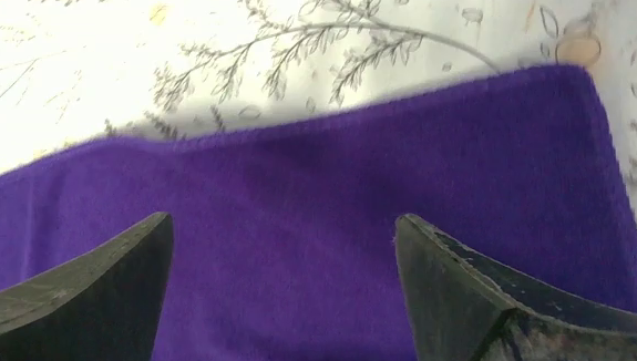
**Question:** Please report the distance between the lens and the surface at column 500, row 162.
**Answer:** 178 mm

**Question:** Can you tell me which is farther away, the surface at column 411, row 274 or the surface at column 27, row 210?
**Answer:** the surface at column 27, row 210

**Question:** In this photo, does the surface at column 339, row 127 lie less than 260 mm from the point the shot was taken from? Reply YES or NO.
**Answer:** YES

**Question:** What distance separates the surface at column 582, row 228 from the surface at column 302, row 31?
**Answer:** 127 mm

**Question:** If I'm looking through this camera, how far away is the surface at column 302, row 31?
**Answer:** 195 mm

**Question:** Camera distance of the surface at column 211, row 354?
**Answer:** 260 mm

